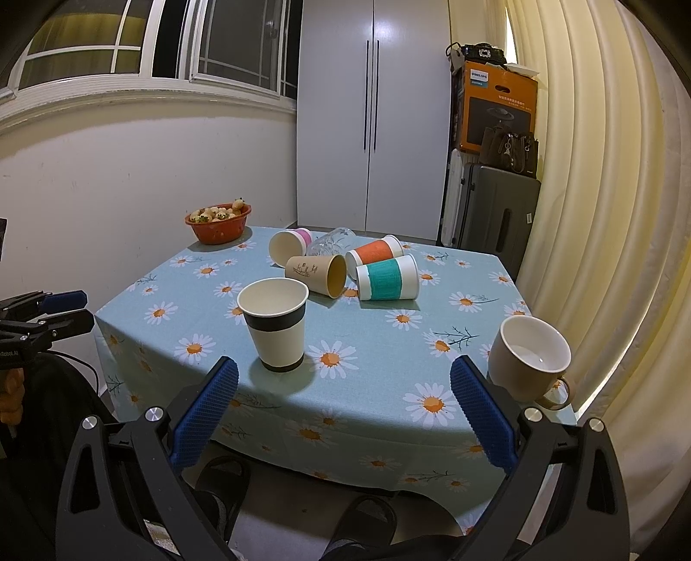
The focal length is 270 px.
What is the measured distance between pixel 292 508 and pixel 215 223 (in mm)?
695

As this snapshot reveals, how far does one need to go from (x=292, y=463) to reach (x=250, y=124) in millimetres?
1435

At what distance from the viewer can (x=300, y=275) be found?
1.392 feet

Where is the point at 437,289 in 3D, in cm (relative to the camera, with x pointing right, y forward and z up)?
(17.5, 46.8, -0.5)

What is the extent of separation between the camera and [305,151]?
1.67m

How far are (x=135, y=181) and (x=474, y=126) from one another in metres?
1.55

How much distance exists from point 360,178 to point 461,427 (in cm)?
169.6

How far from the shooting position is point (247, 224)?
137.7 cm

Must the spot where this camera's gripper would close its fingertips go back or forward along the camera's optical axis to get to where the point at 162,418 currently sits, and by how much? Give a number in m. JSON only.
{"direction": "back", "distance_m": 0.066}

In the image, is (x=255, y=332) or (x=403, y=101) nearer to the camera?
(x=255, y=332)

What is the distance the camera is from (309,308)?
1.346ft

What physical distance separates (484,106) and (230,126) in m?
1.30

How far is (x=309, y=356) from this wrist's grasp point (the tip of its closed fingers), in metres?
0.20

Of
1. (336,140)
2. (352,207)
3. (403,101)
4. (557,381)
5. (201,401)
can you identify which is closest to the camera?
(201,401)

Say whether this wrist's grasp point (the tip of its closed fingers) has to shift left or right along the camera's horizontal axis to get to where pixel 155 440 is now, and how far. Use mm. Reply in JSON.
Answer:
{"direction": "left", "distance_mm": 56}

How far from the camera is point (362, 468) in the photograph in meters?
0.31

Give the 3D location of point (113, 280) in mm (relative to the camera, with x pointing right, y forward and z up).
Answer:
(-716, 601, 21)

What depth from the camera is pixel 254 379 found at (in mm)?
284

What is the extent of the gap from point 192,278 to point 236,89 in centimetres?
105.3

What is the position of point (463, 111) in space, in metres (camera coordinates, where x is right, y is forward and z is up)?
(0.648, 1.083, 0.939)

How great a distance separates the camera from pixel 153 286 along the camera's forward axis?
450mm

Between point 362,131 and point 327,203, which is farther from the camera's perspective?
point 327,203

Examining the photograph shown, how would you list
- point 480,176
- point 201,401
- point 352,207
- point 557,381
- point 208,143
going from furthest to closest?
point 352,207, point 480,176, point 208,143, point 557,381, point 201,401

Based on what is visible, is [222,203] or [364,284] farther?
[222,203]

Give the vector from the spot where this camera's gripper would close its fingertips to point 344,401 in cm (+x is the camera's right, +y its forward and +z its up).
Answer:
(0.1, 13.4, -8.6)

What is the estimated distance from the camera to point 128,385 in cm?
38.5

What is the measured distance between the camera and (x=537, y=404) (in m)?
0.23
